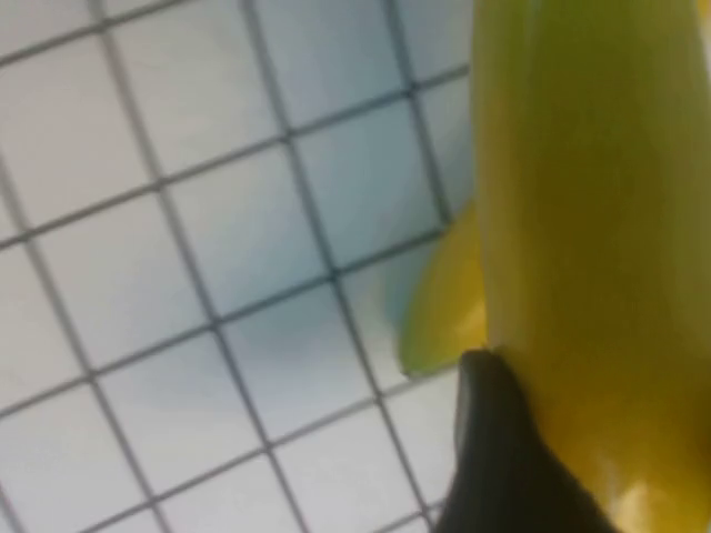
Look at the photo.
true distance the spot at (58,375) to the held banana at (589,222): 17.8 centimetres
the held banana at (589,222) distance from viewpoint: 8.9 centimetres
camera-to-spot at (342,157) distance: 21.4 centimetres
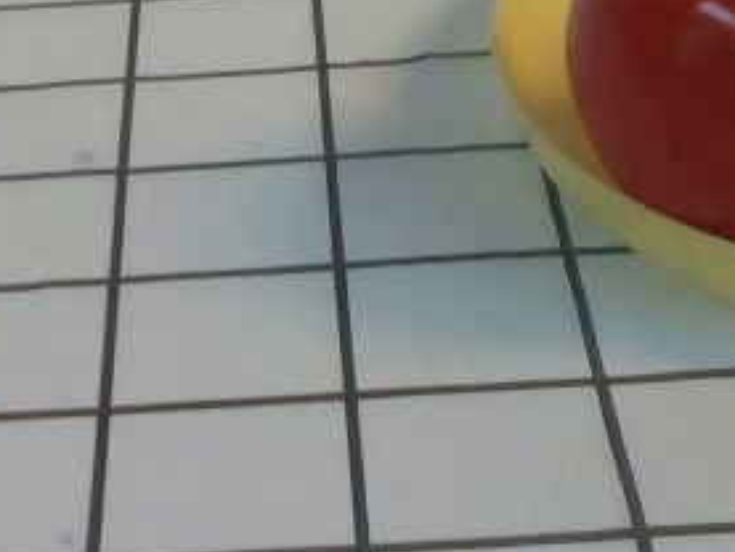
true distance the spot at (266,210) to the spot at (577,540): 11.6 centimetres
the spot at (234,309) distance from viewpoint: 33.4 centimetres
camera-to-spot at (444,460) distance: 29.8 centimetres
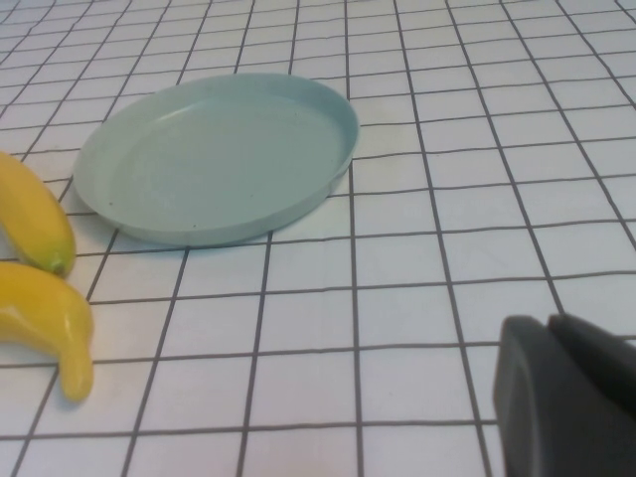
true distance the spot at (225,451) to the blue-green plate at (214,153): 21.7 centimetres
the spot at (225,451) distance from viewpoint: 24.4 centimetres
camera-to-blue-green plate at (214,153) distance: 40.2 centimetres
